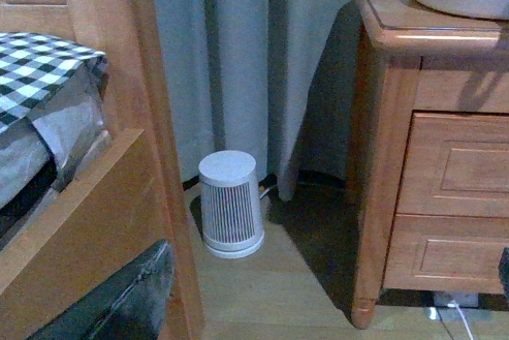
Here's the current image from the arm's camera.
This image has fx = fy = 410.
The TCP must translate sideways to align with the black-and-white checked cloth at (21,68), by 22.0 centimeters to the left.
